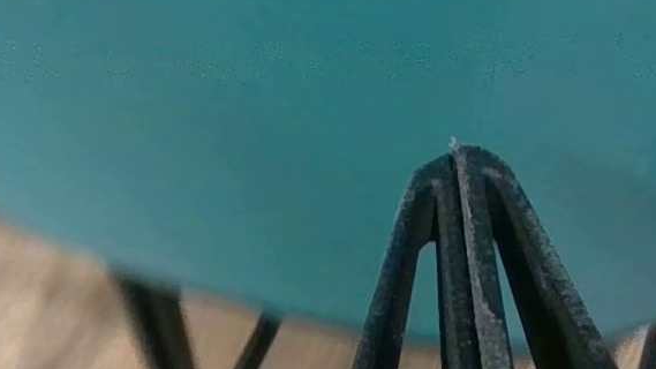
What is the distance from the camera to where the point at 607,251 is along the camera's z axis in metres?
0.228

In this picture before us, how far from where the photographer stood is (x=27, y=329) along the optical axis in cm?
105.3

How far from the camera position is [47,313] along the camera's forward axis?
106.4 centimetres

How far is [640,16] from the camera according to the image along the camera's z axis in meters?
0.153

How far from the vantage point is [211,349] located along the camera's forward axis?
96.1cm

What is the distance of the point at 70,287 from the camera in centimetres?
108.7

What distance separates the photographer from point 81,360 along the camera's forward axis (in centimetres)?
99.6
